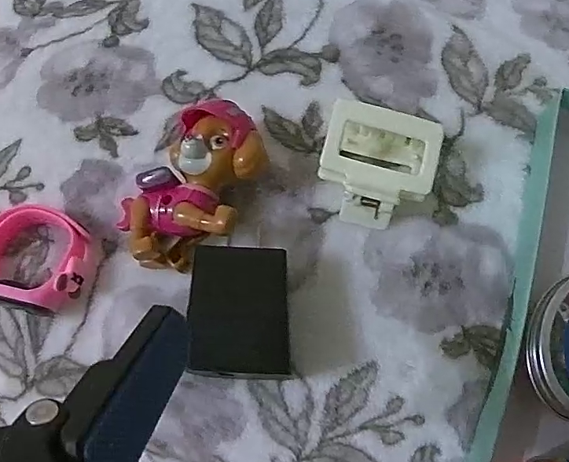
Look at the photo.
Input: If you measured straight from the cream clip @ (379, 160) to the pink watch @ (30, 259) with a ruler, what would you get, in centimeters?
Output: About 17.7 cm
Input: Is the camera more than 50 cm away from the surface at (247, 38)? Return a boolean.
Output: False
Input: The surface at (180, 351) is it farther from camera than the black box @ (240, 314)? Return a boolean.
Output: False
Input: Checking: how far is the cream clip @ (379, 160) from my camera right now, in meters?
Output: About 0.211 m
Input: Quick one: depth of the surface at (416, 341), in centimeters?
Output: About 20.4 cm
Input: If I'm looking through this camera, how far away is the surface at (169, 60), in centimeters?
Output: About 25.3 cm
